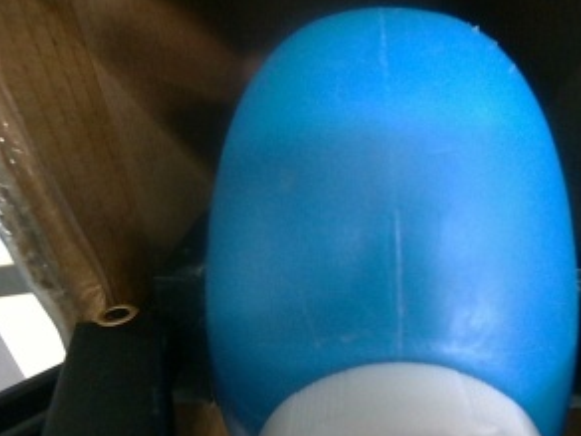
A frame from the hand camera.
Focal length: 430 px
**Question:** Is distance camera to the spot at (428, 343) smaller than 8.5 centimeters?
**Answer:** Yes

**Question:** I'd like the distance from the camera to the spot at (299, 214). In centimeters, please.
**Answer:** 6 centimeters

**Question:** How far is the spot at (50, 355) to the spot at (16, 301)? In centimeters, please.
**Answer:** 4 centimeters

